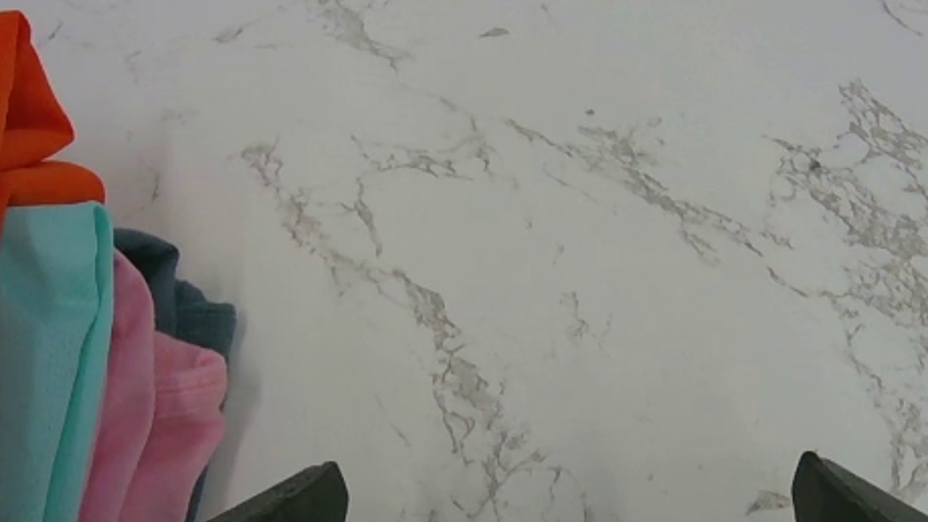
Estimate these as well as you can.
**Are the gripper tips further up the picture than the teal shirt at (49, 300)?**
no

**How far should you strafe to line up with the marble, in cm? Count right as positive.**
1.0

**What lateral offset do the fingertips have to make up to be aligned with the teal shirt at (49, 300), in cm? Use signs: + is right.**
-11.7

